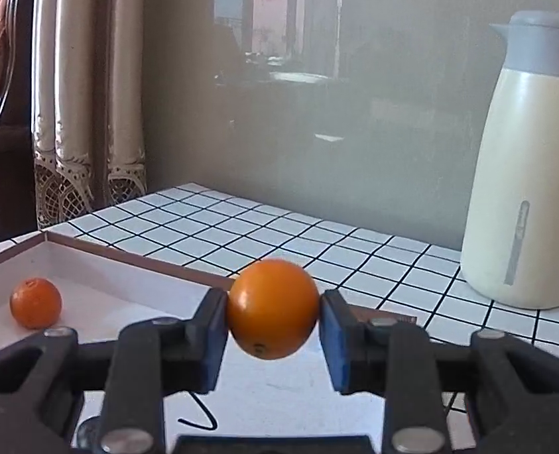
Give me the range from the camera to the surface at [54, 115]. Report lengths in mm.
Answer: Roughly 698mm.
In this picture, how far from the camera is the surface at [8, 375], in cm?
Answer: 7.6cm.
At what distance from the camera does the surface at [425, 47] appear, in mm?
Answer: The camera is 534mm from the surface at [425, 47].
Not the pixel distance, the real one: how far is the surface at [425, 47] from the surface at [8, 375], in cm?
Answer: Around 55.9cm.
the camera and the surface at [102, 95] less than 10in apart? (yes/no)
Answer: no
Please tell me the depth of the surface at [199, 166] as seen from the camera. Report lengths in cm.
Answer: Roughly 76.2cm.
